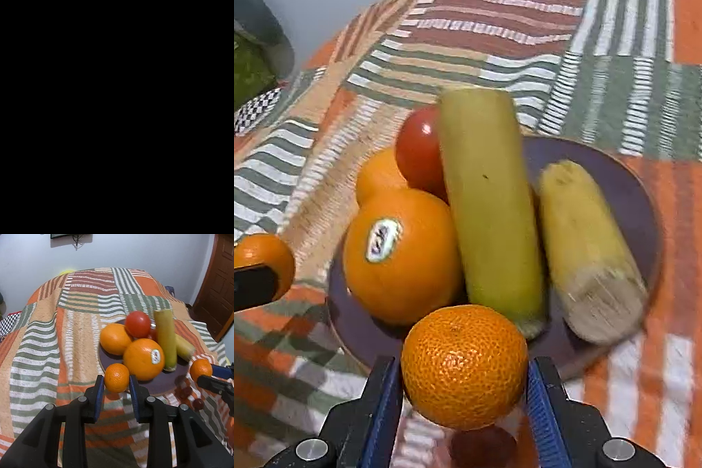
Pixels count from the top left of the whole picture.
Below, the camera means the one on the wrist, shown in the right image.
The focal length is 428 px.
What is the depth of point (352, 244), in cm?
20.0
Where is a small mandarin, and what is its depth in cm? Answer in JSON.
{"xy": [261, 254], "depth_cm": 18.1}
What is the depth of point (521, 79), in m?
0.362
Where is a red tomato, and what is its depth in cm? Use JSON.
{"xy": [418, 151], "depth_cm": 20.8}
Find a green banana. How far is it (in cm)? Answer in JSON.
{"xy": [490, 202], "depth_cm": 17.6}
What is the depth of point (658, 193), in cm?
24.3
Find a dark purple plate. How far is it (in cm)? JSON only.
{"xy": [638, 197], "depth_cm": 22.1}
